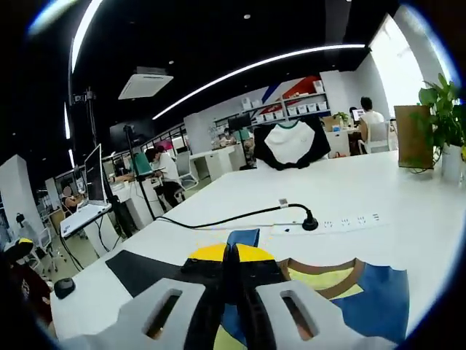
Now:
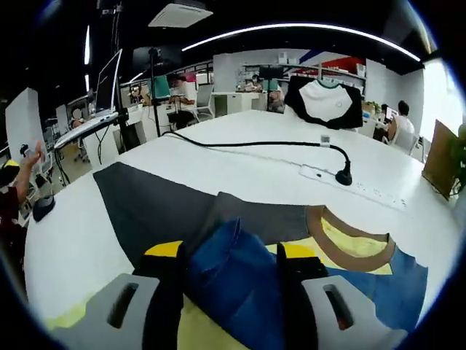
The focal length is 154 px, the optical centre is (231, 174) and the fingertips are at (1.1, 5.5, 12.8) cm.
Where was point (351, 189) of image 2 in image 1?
[318, 232]
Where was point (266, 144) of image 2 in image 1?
[238, 217]
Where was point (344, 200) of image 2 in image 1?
[313, 244]
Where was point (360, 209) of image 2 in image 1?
[327, 247]
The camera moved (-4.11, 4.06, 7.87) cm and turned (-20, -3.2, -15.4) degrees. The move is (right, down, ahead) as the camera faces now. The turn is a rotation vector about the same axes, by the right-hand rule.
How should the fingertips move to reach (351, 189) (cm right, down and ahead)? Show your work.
In image 1: (318, 232)
Lens distortion: too large to triangulate
Depth ~ 21.0 cm
Right of the camera ~ 21.2 cm
Down from the camera ~ 2.7 cm
Offset = (right, down, depth) - fingertips = (21.2, 2.7, 21.0) - (1.1, 5.5, 12.8) = (20.1, -2.8, 8.2) cm
Would the fingertips close on that exact spot? no
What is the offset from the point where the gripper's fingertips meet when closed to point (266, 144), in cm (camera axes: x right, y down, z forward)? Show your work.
In image 1: (238, 217)
Lens distortion: small
Corrected for the turn = (238, 217) rotated by (20, 3.2, 15.4) degrees = (242, 164)
Shift in x = 242 - 266 = -24 px
Pixels from centre = 242 - 231 = 11 px
Depth = (focal length * move right - pixels from centre * move ahead) / shift = (154 * (-4.11) - 11 * 7.87) / (-24) = (-632.94 - 86.57) / (-24) = -719.51 / (-24) = 30.0 cm
Right of the camera ~ 7.0 cm
Down from the camera ~ -6.1 cm
Offset = (right, down, depth) - fingertips = (7.0, -6.1, 30.0) - (1.1, 5.5, 12.8) = (5.9, -11.6, 17.2) cm
Would the fingertips close on that exact spot? no
